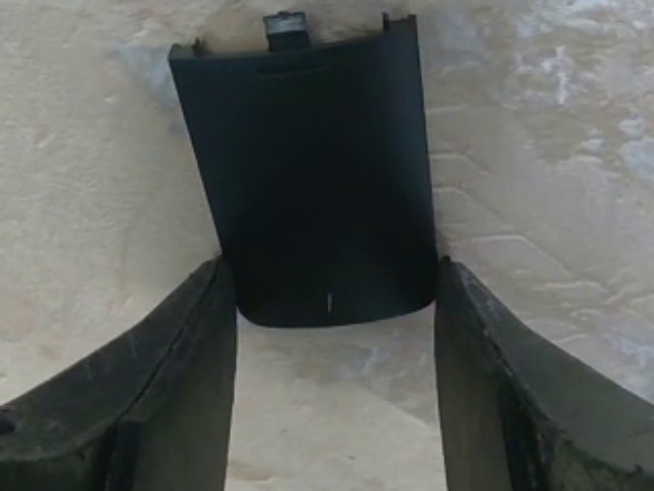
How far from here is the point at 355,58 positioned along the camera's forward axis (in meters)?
0.119

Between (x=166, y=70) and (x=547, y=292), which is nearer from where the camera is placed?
(x=166, y=70)

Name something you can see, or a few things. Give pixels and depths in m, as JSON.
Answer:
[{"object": "black back cover", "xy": [308, 170], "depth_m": 0.132}]

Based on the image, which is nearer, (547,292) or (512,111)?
(512,111)

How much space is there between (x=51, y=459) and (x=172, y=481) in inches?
1.21

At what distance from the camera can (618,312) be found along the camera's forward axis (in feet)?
0.524

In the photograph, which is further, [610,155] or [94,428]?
[610,155]

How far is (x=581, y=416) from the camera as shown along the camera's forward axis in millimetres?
78

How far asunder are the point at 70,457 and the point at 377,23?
8.4 centimetres

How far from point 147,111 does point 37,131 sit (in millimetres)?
19

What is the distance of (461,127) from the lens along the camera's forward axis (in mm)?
134

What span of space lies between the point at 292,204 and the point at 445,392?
4.0 centimetres

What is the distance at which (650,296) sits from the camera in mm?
157

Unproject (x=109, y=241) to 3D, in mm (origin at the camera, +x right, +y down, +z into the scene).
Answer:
(-40, -1, 147)

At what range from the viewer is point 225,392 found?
12.3 cm

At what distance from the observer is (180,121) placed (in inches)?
5.22

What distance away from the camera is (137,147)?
0.136 meters

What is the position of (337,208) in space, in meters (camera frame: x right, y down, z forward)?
(0.002, -0.006, 0.137)
